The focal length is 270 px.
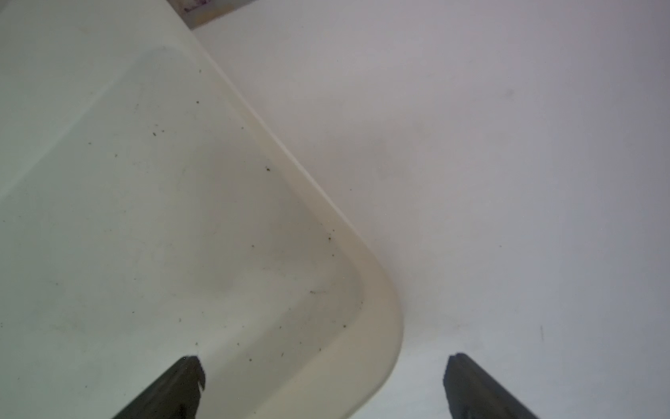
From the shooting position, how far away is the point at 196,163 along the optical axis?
0.428 ft

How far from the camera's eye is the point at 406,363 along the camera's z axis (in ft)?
0.387

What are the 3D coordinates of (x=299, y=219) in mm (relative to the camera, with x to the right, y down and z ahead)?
(-17, 5, 125)

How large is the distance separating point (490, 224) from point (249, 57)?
0.440ft

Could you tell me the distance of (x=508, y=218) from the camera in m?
0.118

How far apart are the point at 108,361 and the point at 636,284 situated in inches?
9.46

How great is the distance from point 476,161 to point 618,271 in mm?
69

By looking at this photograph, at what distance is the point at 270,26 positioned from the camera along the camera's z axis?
0.435 feet

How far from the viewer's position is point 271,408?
0.122 metres

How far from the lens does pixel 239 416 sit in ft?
0.402

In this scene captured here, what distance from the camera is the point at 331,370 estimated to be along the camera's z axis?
120 millimetres

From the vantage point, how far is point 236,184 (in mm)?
128

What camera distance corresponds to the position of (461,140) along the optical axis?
4.78 inches

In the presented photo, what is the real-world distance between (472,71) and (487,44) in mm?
12

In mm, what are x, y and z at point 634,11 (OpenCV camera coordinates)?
(125, -78, 119)

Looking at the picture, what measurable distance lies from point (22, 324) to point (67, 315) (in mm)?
27

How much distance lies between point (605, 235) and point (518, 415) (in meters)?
0.091

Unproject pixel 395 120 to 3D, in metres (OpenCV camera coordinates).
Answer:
(0.028, -0.038, 0.124)
